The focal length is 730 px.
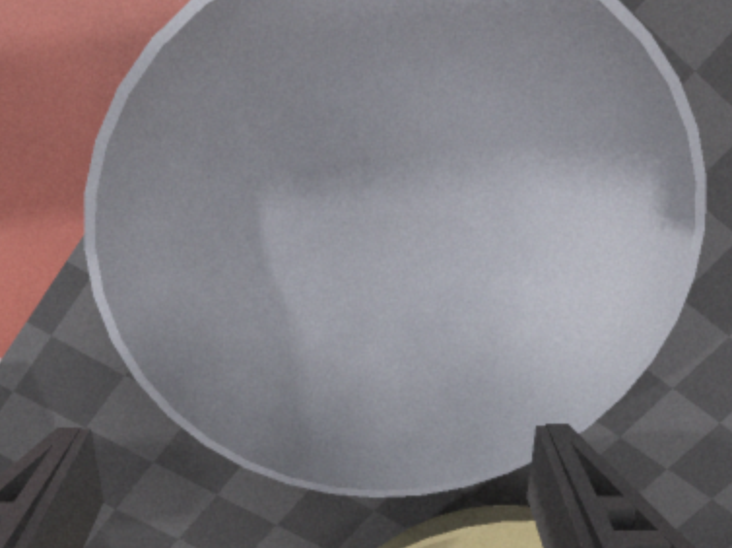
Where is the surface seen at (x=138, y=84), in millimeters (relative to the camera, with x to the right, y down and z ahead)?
(-58, -48, 187)

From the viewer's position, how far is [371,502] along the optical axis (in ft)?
0.976

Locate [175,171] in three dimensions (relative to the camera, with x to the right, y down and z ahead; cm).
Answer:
(-5.6, -3.0, 21.6)

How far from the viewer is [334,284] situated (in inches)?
9.77

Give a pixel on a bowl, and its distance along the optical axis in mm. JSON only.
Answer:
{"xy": [395, 208], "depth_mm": 237}

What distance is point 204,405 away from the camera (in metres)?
0.238

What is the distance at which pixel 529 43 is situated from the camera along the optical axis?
0.206 meters

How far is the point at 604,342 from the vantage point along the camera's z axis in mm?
241

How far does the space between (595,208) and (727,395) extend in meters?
0.109

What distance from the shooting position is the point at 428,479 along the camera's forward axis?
252mm

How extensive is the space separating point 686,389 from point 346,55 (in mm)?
183

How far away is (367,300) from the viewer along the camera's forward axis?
25.2cm

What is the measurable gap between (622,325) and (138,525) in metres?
0.203

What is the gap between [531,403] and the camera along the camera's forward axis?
0.252m
